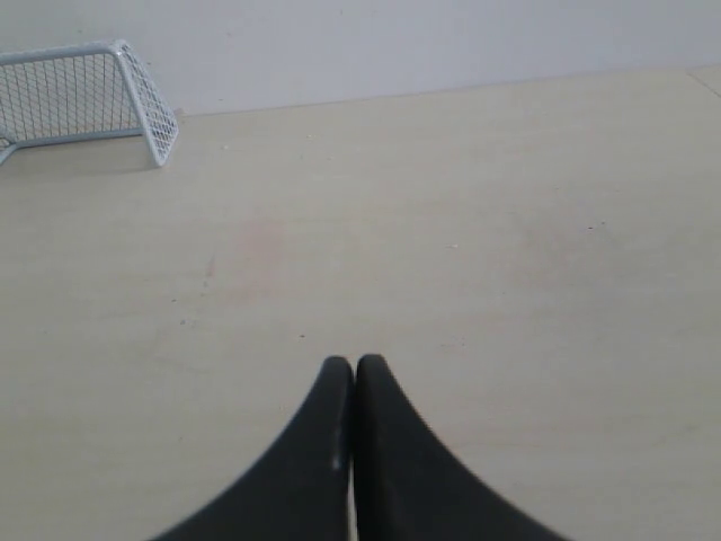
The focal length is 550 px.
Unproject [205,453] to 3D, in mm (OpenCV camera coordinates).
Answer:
(-81, 108, 293)

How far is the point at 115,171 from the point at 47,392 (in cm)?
30.1

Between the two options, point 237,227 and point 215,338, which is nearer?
point 215,338

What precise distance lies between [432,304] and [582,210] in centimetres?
16.0

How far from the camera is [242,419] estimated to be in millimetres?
309

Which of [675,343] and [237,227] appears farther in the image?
[237,227]

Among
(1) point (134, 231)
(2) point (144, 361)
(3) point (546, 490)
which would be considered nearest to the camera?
(3) point (546, 490)

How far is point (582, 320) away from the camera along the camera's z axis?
34.4cm

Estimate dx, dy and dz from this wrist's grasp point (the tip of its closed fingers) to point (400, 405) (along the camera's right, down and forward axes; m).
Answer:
(0.008, -0.005, -0.026)

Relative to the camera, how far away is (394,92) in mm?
669

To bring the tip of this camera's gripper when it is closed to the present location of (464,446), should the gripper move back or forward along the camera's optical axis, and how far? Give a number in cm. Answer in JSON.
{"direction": "forward", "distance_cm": 16.0}

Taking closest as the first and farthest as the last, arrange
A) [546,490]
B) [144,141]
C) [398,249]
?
1. [546,490]
2. [398,249]
3. [144,141]

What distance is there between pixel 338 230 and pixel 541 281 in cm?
16.1

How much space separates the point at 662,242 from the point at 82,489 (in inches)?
15.43

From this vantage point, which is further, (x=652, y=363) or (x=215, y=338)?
(x=215, y=338)

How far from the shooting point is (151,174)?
569mm

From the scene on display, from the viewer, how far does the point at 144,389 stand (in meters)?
0.334

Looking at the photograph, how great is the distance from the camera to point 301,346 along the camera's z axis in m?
0.348

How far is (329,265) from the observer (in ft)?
1.356

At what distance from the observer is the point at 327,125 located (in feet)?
2.045

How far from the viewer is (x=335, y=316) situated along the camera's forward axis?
36.8cm

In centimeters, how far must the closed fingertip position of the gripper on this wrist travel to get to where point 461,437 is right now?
18.4

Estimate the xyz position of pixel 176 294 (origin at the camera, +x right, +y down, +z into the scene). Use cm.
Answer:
(-13.3, 3.4, 40.4)

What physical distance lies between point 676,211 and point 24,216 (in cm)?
56.0

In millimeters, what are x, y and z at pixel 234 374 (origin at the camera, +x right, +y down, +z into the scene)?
(-75, 76, 336)

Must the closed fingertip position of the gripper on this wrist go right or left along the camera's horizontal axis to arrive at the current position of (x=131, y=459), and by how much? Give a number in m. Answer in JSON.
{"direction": "left", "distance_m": 0.120}

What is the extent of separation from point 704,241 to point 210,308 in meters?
0.347
